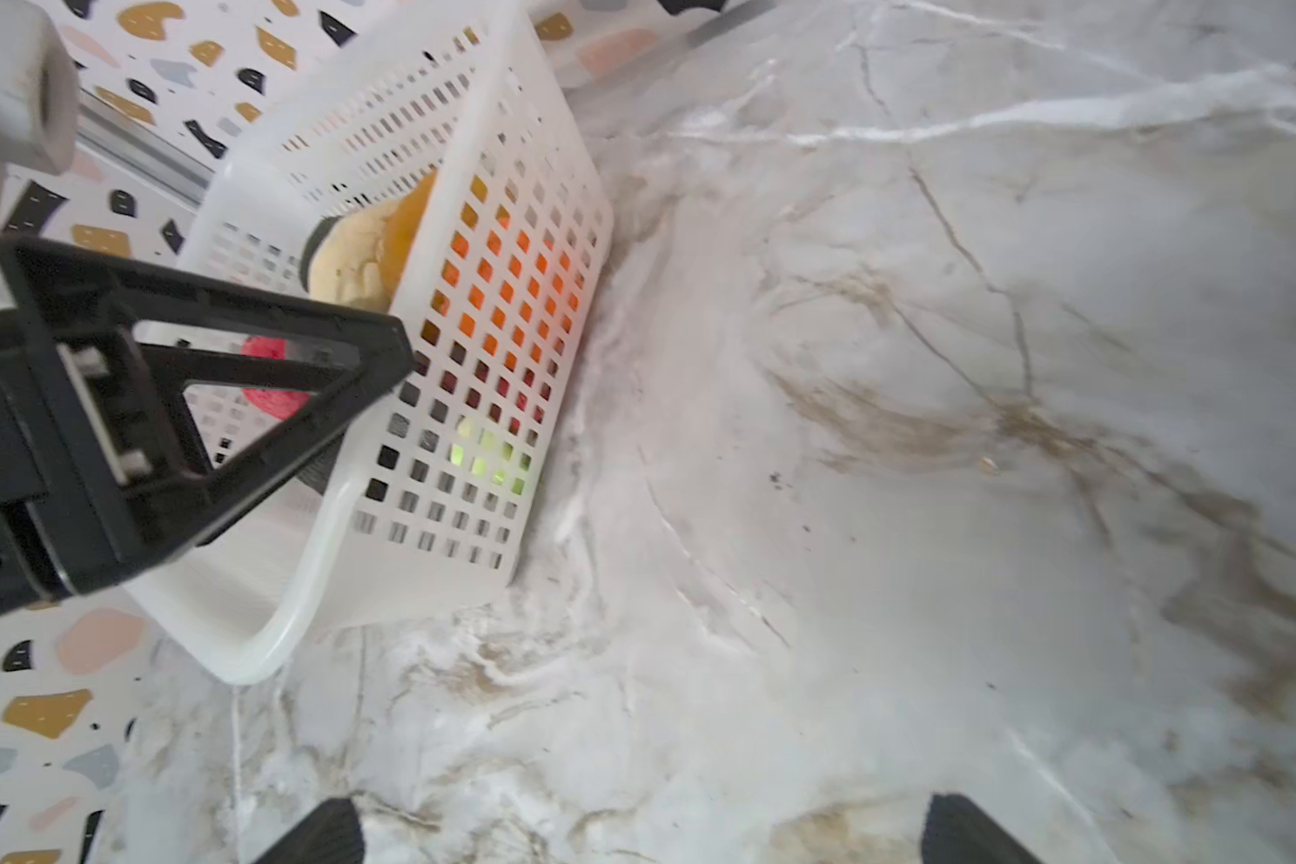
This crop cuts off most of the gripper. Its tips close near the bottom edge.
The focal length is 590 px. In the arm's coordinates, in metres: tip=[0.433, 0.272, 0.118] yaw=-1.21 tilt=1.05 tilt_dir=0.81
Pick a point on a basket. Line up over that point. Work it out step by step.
Basket: at (439, 94)
Going straight down, the gripper lands at: (843, 803)
Gap right in the picture ≈ -0.121 m
Gap up in the picture ≈ 0.286 m
Picture right, in the arm's axes = (cos(yaw), sin(yaw)) = (cos(-1.21), sin(-1.21)) = (0.353, -0.936)
Picture up, in the arm's axes = (-sin(yaw), cos(yaw)) = (0.936, 0.353)
Move = gap right × picture right + gap up × picture up = -0.121 × (0.353, -0.936) + 0.286 × (0.936, 0.353) = (0.225, 0.214) m
Target = tip + move = (0.433, 0.272) + (0.225, 0.214) = (0.658, 0.486) m
Length of the move = √(0.225² + 0.214²) = 0.311 m
Already lined up (within 0.02 m)? 0.311 ≥ 0.02, so no
